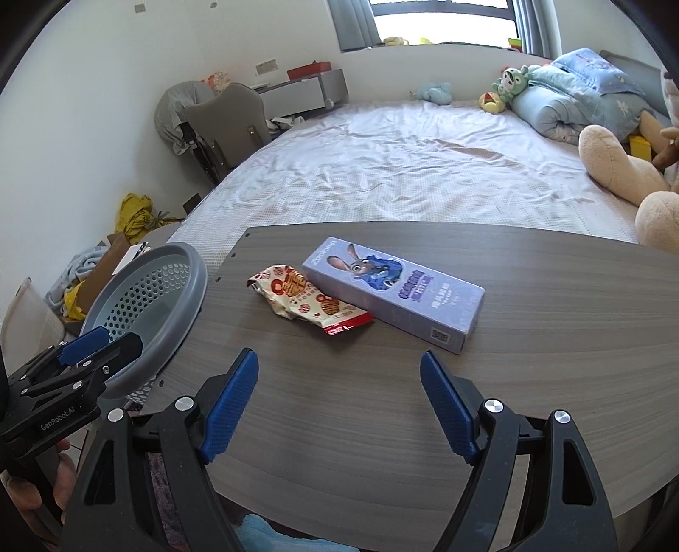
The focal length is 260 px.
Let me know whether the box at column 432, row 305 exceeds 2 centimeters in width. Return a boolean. true
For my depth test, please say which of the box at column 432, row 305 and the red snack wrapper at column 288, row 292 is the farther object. Checking the box at column 432, row 305 against the red snack wrapper at column 288, row 292, the farther from the camera turns out to be the red snack wrapper.
